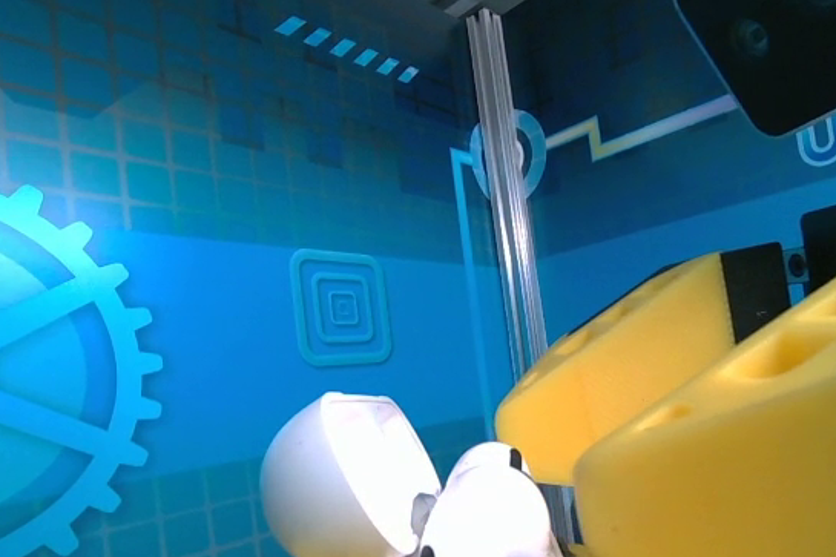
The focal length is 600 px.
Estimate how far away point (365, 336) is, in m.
0.62
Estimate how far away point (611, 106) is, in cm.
72.0
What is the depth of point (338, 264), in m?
0.61
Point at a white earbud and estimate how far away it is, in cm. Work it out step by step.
Position in the image: (488, 530)
Opposite edges: (427, 526), (549, 526)
Size in the image = 549 - 427 = 122 px
Physical size: about 1.4 cm
Distance from the camera = focal length * physical size / size in the image = 600 * 1.4 / 122 = 6.9 cm
